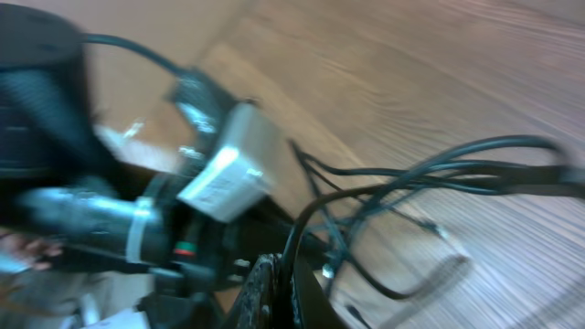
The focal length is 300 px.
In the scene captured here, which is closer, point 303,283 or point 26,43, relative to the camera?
point 303,283

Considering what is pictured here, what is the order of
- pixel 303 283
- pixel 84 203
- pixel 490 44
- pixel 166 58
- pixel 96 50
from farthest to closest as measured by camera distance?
pixel 166 58 > pixel 96 50 > pixel 490 44 > pixel 84 203 > pixel 303 283

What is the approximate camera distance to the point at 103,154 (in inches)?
6.48

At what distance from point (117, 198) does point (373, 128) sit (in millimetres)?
451

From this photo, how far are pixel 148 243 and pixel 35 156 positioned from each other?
0.07 metres

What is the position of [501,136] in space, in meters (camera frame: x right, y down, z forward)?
(0.321, -0.040, 0.446)

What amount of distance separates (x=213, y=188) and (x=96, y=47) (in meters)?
0.70

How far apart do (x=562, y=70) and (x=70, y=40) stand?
1.980 feet

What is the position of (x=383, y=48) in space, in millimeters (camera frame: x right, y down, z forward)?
(186, -227, 586)

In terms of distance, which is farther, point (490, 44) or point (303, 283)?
point (490, 44)

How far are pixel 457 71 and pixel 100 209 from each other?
0.56m

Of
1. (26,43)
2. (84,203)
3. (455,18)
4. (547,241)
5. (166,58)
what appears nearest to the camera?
(26,43)

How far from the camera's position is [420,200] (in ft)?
1.52

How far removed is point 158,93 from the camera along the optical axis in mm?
807

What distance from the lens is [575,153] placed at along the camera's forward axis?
40.2 cm

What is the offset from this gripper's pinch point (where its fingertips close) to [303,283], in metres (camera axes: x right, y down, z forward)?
(0.004, -0.005, -0.022)

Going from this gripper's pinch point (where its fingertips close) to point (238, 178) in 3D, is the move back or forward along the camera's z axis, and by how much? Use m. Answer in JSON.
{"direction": "forward", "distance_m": 0.042}

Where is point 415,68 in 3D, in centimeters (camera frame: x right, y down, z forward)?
(23.1, -17.3, 54.4)

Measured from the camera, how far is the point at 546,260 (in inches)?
14.83

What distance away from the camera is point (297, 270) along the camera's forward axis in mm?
81

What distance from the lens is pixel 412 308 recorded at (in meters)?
0.42

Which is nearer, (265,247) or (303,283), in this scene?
(303,283)

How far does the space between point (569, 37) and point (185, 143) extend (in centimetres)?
75.4

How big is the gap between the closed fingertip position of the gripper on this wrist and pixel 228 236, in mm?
89

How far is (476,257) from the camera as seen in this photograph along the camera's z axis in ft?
1.34

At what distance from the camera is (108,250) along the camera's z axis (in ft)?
0.54

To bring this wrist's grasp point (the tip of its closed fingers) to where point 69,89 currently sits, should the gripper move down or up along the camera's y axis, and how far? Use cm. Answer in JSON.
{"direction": "up", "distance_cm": 6.8}
